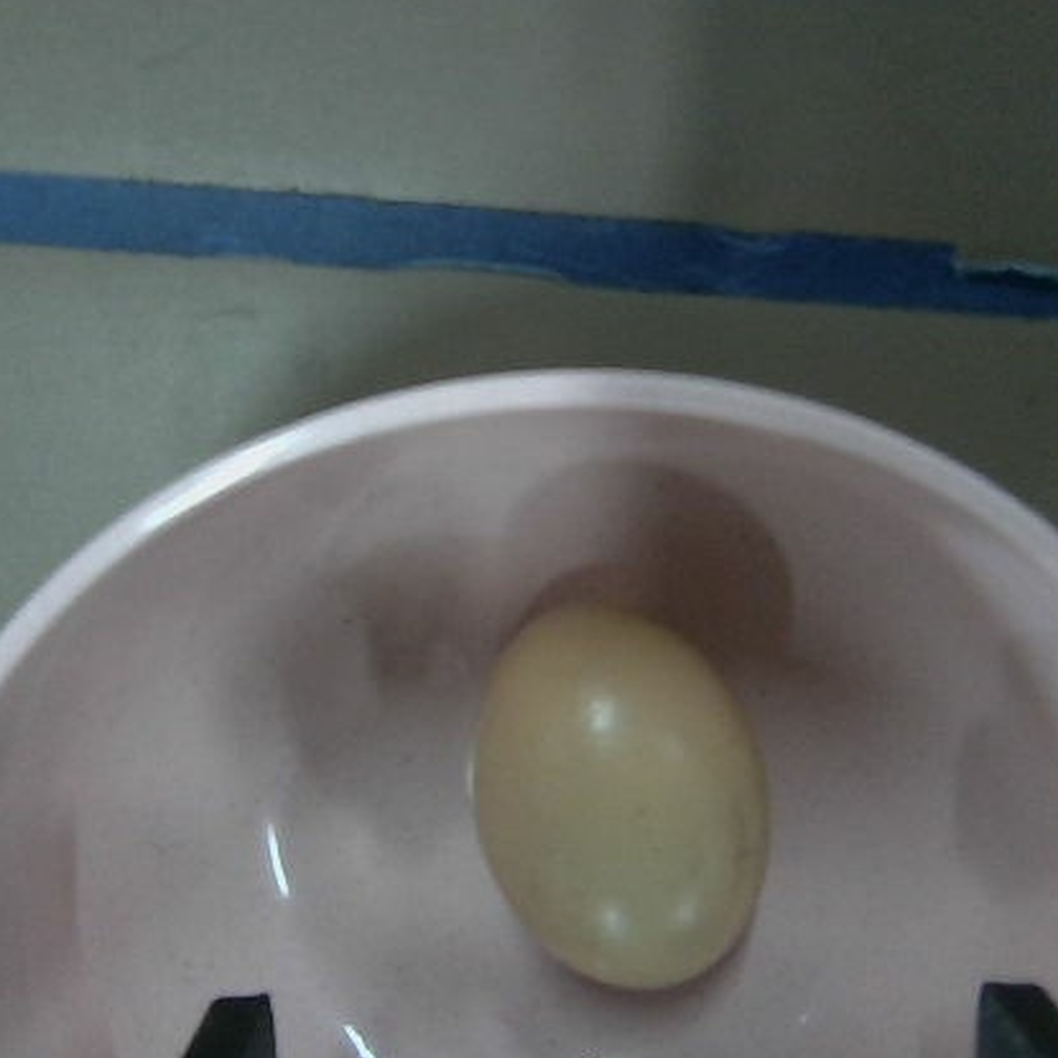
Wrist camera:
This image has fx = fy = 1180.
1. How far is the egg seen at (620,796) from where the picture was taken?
~160 millimeters
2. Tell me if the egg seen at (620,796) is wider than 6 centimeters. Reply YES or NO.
NO
